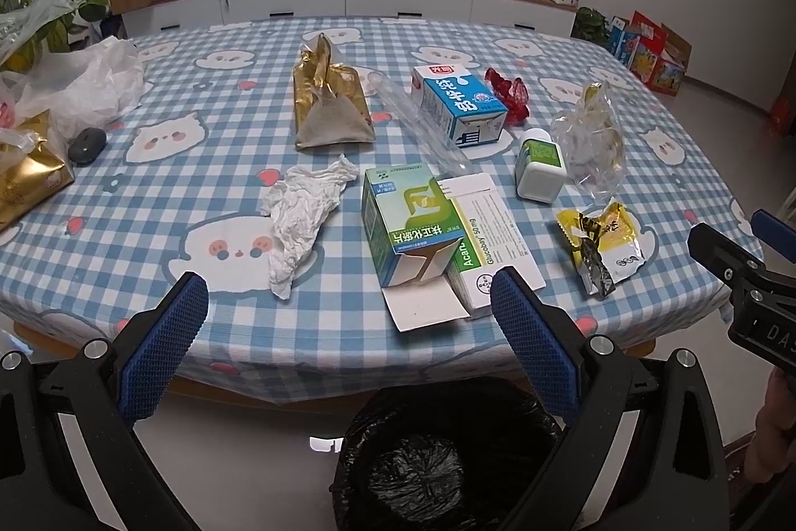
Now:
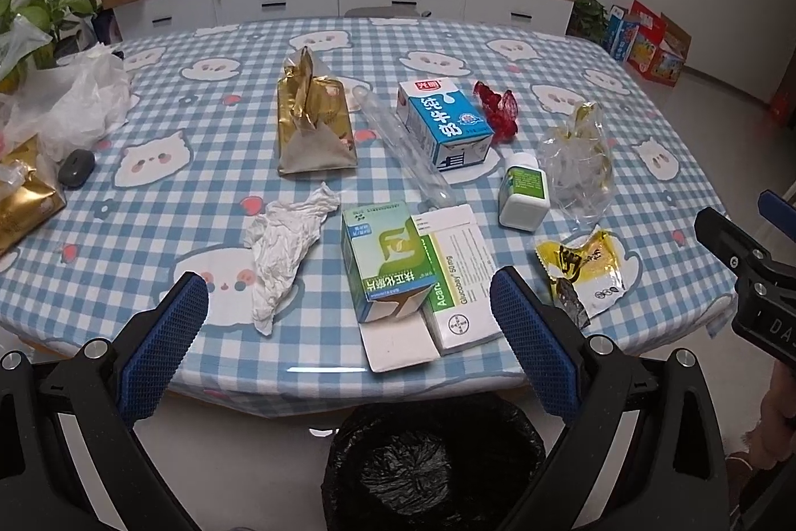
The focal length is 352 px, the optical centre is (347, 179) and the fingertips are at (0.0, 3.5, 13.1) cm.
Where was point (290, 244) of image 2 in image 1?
[310, 206]
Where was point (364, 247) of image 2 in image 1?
[389, 203]
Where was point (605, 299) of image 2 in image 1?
[626, 267]
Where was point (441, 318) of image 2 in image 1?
[468, 278]
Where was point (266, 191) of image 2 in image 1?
[284, 164]
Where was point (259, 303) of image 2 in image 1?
[277, 266]
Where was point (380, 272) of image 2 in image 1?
[406, 226]
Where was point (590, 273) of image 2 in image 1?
[610, 243]
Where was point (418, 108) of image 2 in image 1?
[434, 88]
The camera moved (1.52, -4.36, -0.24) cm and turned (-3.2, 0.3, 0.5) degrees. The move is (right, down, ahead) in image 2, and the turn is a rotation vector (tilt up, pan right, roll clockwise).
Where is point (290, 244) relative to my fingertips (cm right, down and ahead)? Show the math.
Same point in image 1: (310, 206)
Lens distortion: small
Corrected for the turn = (310, 206) rotated by (3.2, -0.3, -0.5) degrees = (308, 187)
Shift in y = 187 - 244 = -57 px
Pixels from centre = 187 - 179 = 8 px
Depth = (focal length × move down - pixels from centre × move ahead) / shift = (352 × (-4.36) - 8 × (-0.24)) / (-57) = (-1534.72 - (-1.92)) / (-57) = -1532.8 / (-57) = 26.9 cm
Right of the camera ≈ -4.5 cm
Down from the camera ≈ 5.1 cm
Offset = (right, down, depth) - fingertips = (-4.5, 5.1, 26.9) - (0.0, 3.5, 13.1) = (-4.5, 1.6, 13.8) cm
Between the fingers? no
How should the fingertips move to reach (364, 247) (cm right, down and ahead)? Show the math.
Same point in image 1: (389, 203)
Lens distortion: small
Corrected for the turn = (389, 203) rotated by (3.2, -0.3, -0.5) degrees = (387, 183)
Shift in y = 183 - 247 = -64 px
Pixels from centre = 183 - 179 = 4 px
Depth = (focal length × move down - pixels from centre × move ahead) / shift = (352 × (-4.36) - 4 × (-0.24)) / (-64) = (-1534.72 - (-0.96)) / (-64) = -1533.76 / (-64) = 24.0 cm
Right of the camera = (x - centre x) × depth / focal length = (364 - 347) × 24.0 / 352 = 1.2 cm
Down from the camera = (y - centre y) × depth / focal length = (247 - 179) × 24.0 / 352 = 4.6 cm
Offset = (right, down, depth) - fingertips = (1.2, 4.6, 24.0) - (0.0, 3.5, 13.1) = (1.2, 1.1, 10.9) cm
Between the fingers? no
